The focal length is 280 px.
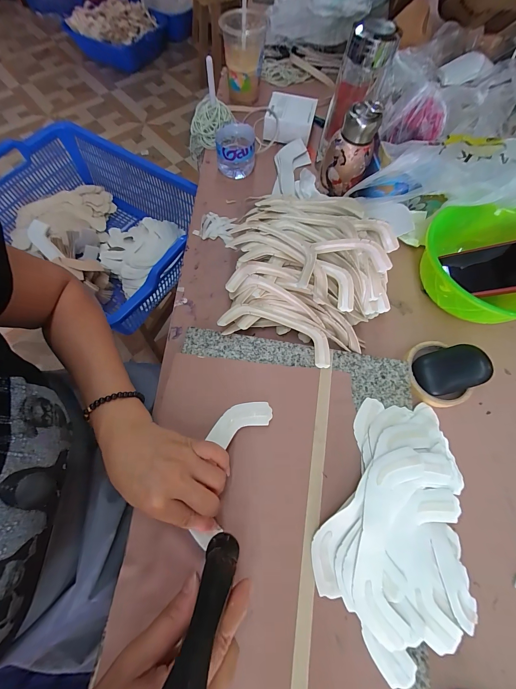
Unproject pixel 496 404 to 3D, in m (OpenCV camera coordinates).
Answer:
(0.314, 0.080, 0.388)

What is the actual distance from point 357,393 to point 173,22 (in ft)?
9.07

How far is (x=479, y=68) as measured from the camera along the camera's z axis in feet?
1.69

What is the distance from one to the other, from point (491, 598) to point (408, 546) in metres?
0.12

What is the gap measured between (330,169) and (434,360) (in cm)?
33.7

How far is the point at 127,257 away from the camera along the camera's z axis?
0.66 m

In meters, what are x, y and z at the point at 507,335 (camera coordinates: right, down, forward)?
(0.365, -0.014, 0.431)

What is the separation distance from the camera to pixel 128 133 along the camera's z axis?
1.71 meters

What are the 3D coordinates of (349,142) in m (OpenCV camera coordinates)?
(0.134, -0.300, 0.423)

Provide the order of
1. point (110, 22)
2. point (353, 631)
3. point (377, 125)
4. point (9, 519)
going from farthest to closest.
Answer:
point (110, 22), point (377, 125), point (353, 631), point (9, 519)

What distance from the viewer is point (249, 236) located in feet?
1.30

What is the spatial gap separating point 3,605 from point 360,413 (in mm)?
344

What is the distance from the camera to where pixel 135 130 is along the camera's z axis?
5.478ft

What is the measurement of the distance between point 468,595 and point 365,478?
0.447ft

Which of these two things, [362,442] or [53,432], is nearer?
[53,432]

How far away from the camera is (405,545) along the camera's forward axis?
10.95 inches

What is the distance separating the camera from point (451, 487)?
293mm

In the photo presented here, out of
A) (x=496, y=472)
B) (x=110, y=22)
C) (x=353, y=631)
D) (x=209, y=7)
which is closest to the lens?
(x=353, y=631)

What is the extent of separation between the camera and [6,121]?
1.73m

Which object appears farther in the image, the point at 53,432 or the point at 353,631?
the point at 353,631

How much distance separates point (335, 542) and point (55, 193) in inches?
41.01

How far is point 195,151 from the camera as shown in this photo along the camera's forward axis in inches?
23.29

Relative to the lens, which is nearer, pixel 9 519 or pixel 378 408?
pixel 9 519
